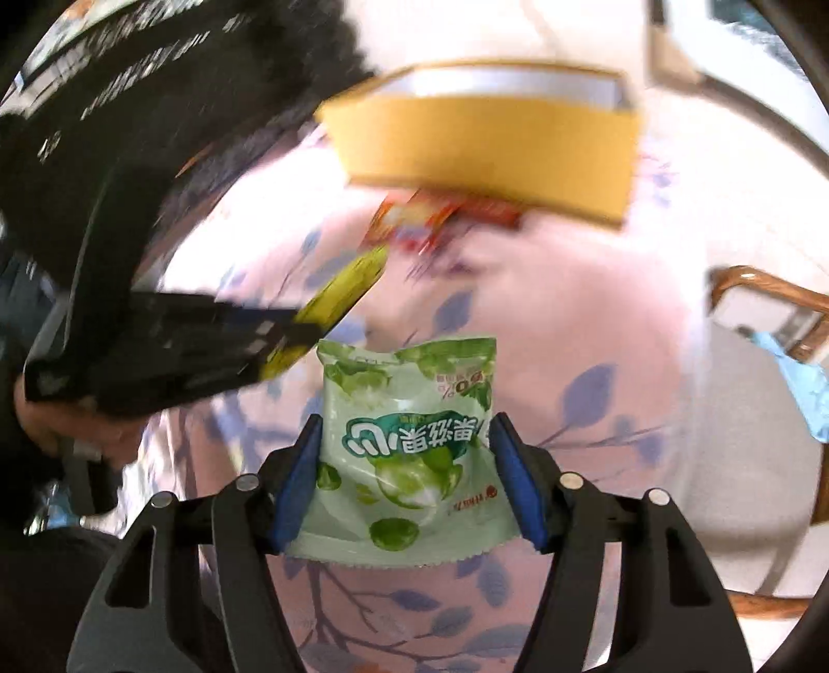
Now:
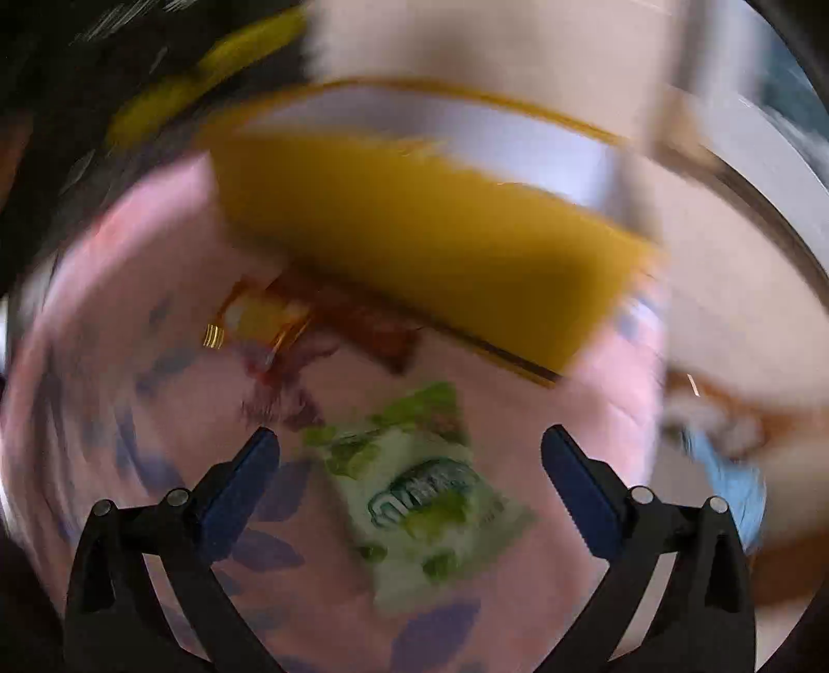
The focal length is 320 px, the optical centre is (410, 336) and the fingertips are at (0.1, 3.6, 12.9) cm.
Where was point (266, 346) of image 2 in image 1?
[421, 230]
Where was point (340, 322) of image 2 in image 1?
[469, 212]
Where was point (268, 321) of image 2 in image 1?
[418, 217]
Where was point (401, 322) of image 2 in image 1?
[508, 208]
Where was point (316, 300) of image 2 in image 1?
[448, 201]
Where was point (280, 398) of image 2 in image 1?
[436, 262]
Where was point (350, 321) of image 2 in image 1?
[475, 211]
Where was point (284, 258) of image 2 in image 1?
[411, 185]
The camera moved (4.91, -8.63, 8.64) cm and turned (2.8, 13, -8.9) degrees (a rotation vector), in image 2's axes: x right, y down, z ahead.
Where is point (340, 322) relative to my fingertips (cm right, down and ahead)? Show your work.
Match in image 1: (469, 212)
Lens distortion: too large to triangulate
Estimated depth ≈ 19.7 cm
Right of the camera = (x − centre x) × depth / focal length = (340 − 410) × 19.7 / 320 = -4.3 cm
Down from the camera = (y − centre y) × depth / focal length = (322 − 336) × 19.7 / 320 = -0.9 cm
From the fingertips = (right, down, depth) − fingertips = (-4.3, -0.9, 19.7) − (0.1, 3.6, 12.9) = (-4.4, -4.5, 6.8) cm
Between the fingers? no
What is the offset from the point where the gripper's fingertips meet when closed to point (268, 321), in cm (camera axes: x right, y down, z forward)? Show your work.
Match in image 1: (418, 217)
Lens distortion: too large to triangulate
Estimated depth ≈ 18.0 cm
Right of the camera ≈ -8.6 cm
Down from the camera ≈ -0.9 cm
From the fingertips = (right, down, depth) − fingertips = (-8.6, -0.9, 18.0) − (0.1, 3.6, 12.9) = (-8.7, -4.5, 5.1) cm
Between the fingers? no
